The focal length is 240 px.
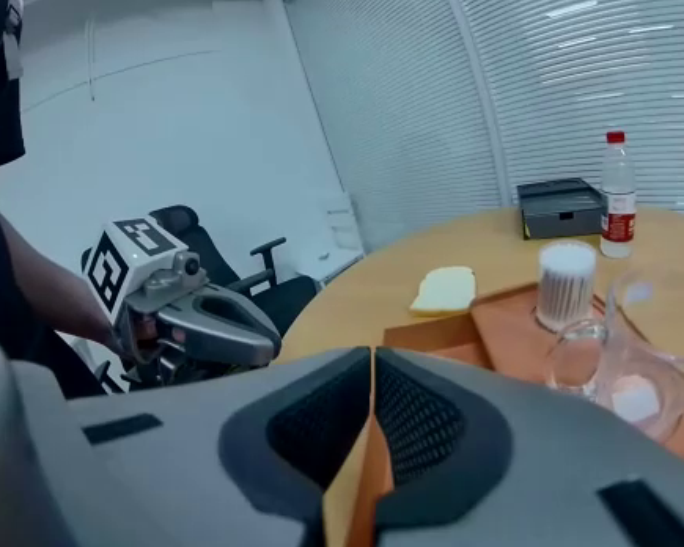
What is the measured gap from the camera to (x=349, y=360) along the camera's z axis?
102 mm

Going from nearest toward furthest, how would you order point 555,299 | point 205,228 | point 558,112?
point 555,299
point 558,112
point 205,228

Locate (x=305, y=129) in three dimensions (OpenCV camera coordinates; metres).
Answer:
(-0.290, -1.030, 1.538)

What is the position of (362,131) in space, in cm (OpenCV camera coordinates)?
(9.9, -79.8, 118.5)

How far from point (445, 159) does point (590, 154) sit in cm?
57.8

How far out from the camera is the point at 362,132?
119.2 cm

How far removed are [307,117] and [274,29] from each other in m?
0.835

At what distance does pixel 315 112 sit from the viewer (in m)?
1.401

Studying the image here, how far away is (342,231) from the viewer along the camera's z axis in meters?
1.812

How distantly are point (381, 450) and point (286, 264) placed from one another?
1.650 metres

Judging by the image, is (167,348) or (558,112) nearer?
(167,348)

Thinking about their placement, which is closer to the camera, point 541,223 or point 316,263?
point 541,223

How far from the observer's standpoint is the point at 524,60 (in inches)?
17.45

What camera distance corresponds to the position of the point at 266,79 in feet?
4.539

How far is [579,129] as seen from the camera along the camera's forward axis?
435 millimetres

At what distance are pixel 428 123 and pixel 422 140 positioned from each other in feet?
0.292

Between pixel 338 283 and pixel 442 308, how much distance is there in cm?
31.1

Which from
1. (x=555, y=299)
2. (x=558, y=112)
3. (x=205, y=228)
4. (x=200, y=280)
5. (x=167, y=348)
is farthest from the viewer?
(x=205, y=228)

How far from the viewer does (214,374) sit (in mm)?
227

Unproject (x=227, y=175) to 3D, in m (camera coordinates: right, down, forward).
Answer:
(-0.782, -0.626, 1.448)

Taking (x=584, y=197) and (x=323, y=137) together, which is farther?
(x=323, y=137)

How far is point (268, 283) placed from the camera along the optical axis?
1.658m

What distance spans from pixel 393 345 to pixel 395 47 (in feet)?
3.930
